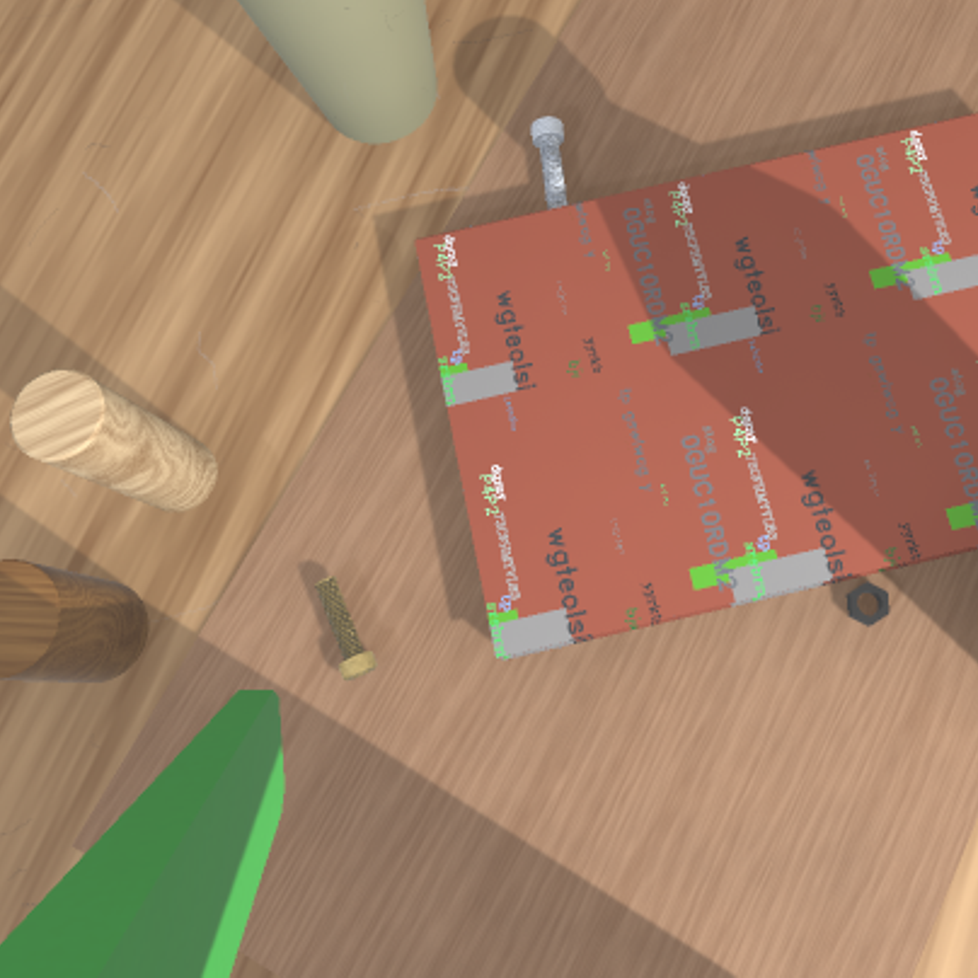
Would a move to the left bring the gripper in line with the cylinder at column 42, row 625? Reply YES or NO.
YES

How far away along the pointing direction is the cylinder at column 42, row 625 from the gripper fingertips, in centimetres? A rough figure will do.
~21 cm

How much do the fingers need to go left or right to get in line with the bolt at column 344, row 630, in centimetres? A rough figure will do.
9 cm to the left

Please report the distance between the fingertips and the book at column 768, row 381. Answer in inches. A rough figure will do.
~11 in

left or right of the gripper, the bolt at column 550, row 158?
left

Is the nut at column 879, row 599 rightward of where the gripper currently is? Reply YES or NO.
YES

